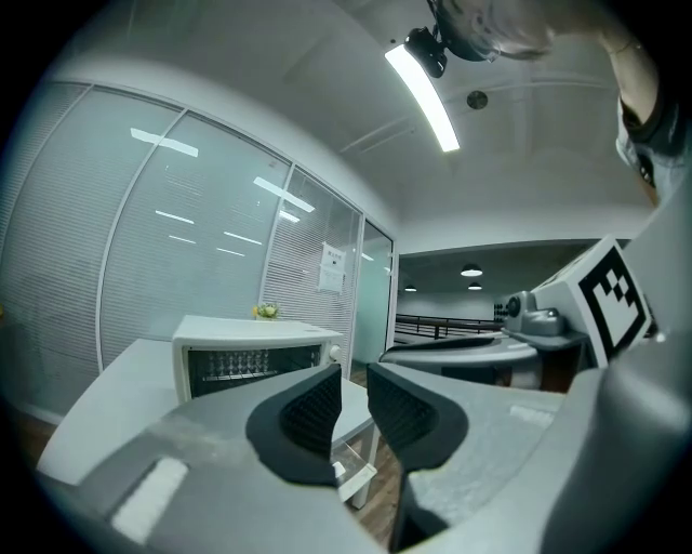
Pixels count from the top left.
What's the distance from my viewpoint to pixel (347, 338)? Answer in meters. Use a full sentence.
The distance from the camera to pixel (347, 338) is 1.791 m.

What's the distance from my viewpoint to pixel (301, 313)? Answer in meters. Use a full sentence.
The distance from the camera to pixel (301, 313) is 1.381 m.

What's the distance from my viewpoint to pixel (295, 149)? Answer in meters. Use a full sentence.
The distance from the camera to pixel (295, 149) is 1.338 m.

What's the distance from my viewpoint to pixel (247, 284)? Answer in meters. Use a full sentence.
The distance from the camera to pixel (247, 284) is 1.062 m.

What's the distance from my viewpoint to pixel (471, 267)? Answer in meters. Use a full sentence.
The distance from the camera to pixel (471, 267) is 3.013 m.

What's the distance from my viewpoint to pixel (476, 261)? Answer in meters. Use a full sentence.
The distance from the camera to pixel (476, 261) is 3.717 m.

